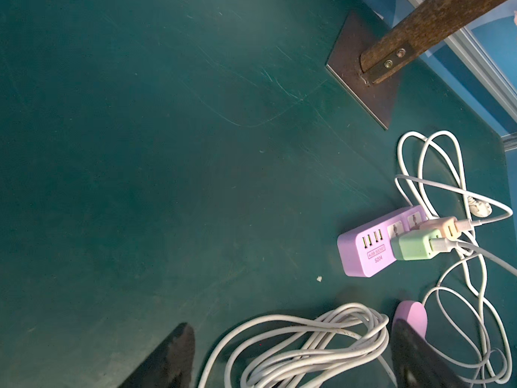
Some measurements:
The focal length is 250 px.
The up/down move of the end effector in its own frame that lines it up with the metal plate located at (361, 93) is 28 millimeters up.
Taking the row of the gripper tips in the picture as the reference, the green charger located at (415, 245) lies above it.
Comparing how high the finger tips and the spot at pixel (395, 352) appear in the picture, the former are higher.
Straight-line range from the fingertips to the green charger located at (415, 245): 239 millimeters.
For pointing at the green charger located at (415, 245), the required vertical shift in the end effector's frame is down.
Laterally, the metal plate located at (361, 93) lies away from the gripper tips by 106 millimeters right.
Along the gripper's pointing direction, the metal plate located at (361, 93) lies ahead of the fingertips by 336 millimeters.
